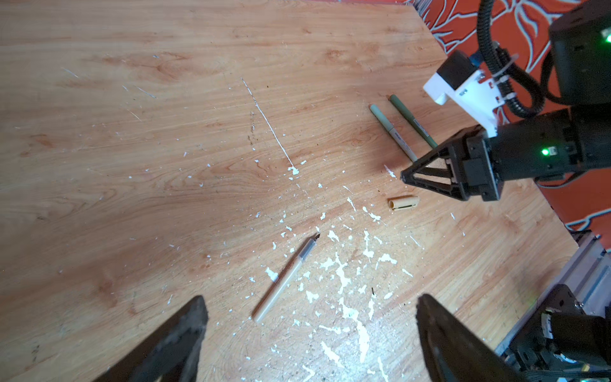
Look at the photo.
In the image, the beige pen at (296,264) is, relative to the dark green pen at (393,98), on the left.
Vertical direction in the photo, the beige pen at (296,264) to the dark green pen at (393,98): up.
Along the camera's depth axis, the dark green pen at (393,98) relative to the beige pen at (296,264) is farther.
